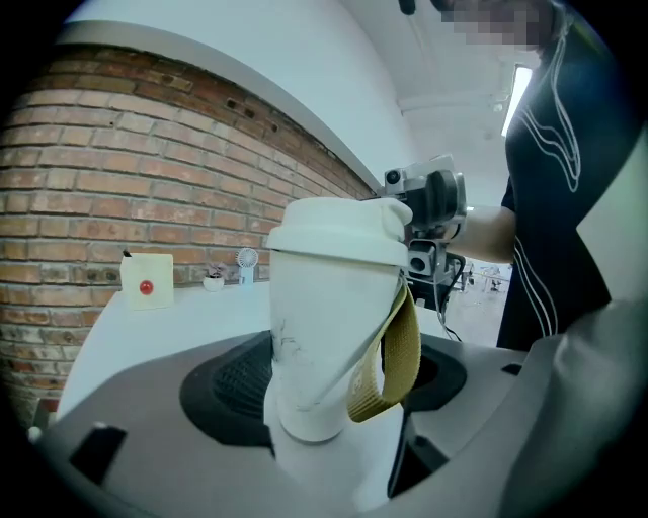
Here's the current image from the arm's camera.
**Question:** Please report the distance between the lens and the white bottle near [321, 334].
**Answer:** 6.5 centimeters.

**Question:** Which is nearer in depth, the spot at [228, 312] or the spot at [295, 122]?
**Answer:** The spot at [228, 312].

**Question:** Work out how far the spot at [312, 195] is from the camera's viewpoint.
**Answer:** 71.7 centimeters.

**Question:** Please compute the straight-line distance between the spot at [295, 122] and the white bottle near [321, 334].
**Answer:** 81.3 centimeters.

**Question:** Tell which is farther away: the spot at [398, 228] or the spot at [428, 141].
**Answer:** The spot at [428, 141].

**Question:** depth from camera for the spot at [315, 295]
**Answer:** 6.3 centimeters.

**Question:** How far off is the spot at [381, 234] from whoever took this picture?
**Answer:** 6.2 centimeters.

